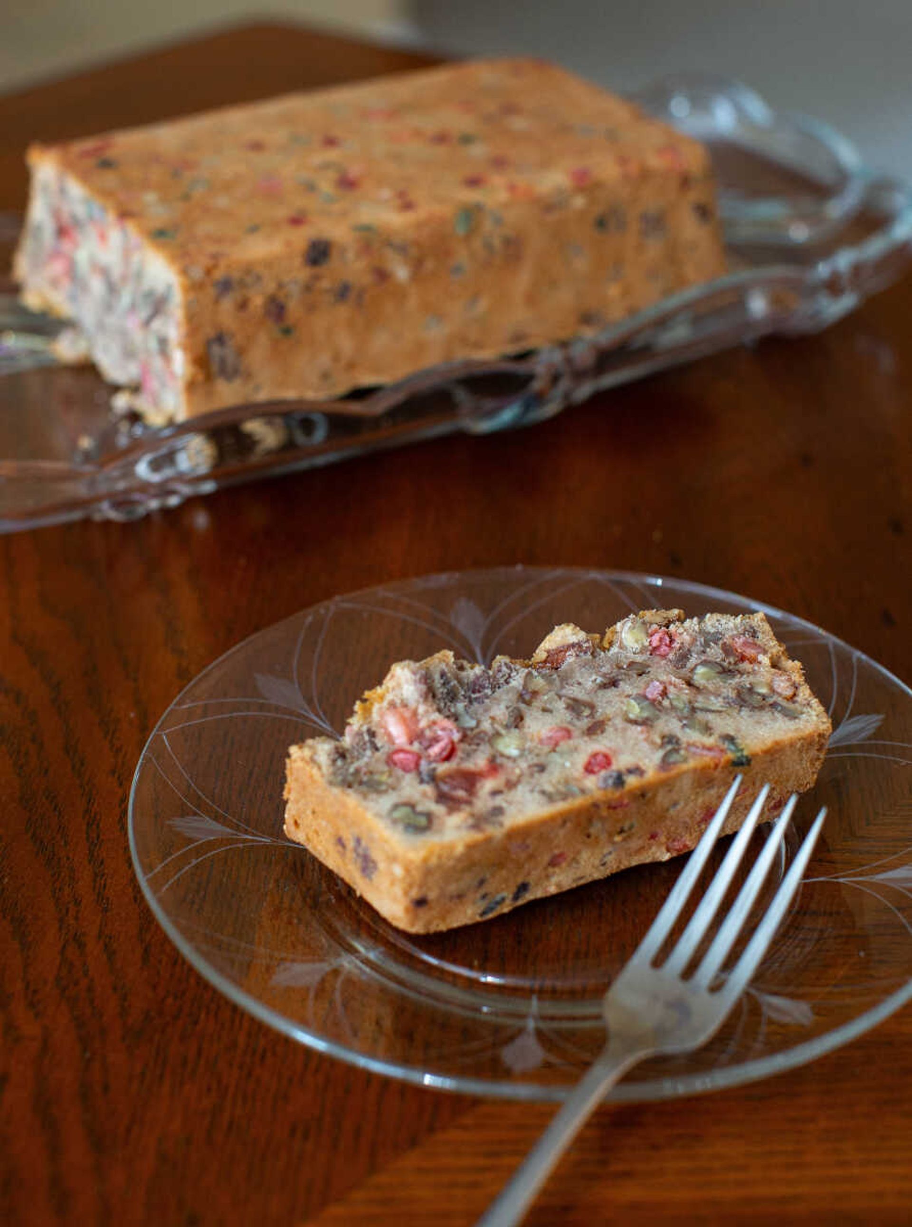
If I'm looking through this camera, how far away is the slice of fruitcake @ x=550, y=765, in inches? 18.4 in
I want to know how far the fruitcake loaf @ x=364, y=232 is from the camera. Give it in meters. 0.637 m
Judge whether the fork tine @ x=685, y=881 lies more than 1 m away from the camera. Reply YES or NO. NO
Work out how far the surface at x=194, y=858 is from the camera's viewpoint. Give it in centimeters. 46.3 cm
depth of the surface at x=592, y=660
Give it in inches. 19.5 in
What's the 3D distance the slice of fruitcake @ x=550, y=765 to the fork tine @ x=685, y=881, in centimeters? 3.6 cm
